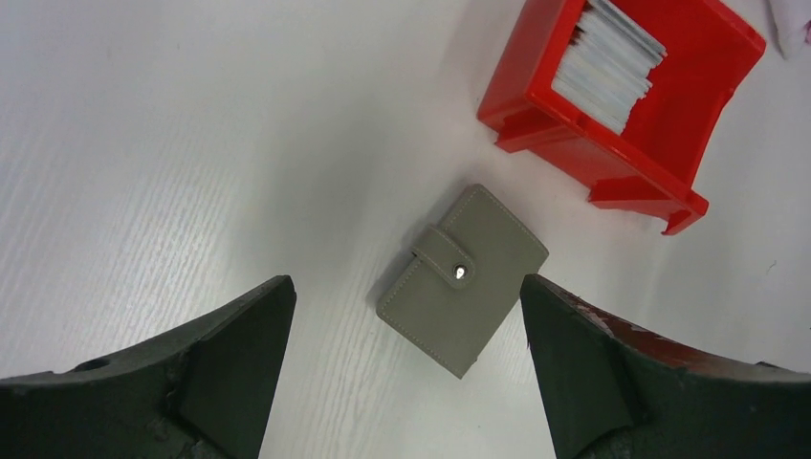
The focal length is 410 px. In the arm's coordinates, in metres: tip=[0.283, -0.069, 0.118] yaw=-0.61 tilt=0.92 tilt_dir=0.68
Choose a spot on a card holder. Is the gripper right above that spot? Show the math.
Card holder: at (446, 305)
Where the gripper would land: (348, 259)
Gap right in the picture ≈ 0.058 m
Gap up in the picture ≈ -0.030 m
Picture right, in the arm's axes = (cos(yaw), sin(yaw)) = (cos(-0.61), sin(-0.61)) = (0.820, -0.573)
Picture up, in the arm's axes = (-sin(yaw), cos(yaw)) = (0.573, 0.820)
Move = gap right × picture right + gap up × picture up = 0.058 × (0.820, -0.573) + (-0.030) × (0.573, 0.820) = (0.030, -0.058) m
New position = tip + move = (0.283, -0.069) + (0.030, -0.058) = (0.313, -0.127) m
Length of the move = √(0.030² + (-0.058)²) = 0.065 m
Lined up (within 0.02 m)? 0.065 ≥ 0.02, so no
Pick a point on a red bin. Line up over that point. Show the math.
Red bin: at (634, 166)
Where the gripper would land: (348, 259)
Gap right in the picture ≈ 0.143 m
Gap up in the picture ≈ 0.051 m
Picture right, in the arm's axes = (cos(yaw), sin(yaw)) = (cos(-0.61), sin(-0.61)) = (0.820, -0.573)
Picture up, in the arm's axes = (-sin(yaw), cos(yaw)) = (0.573, 0.820)
Move = gap right × picture right + gap up × picture up = 0.143 × (0.820, -0.573) + 0.051 × (0.573, 0.820) = (0.146, -0.040) m
New position = tip + move = (0.283, -0.069) + (0.146, -0.040) = (0.429, -0.109) m
Length of the move = √(0.146² + (-0.040)²) = 0.151 m
Lined up before the move (within 0.02 m)? 0.151 ≥ 0.02, so no
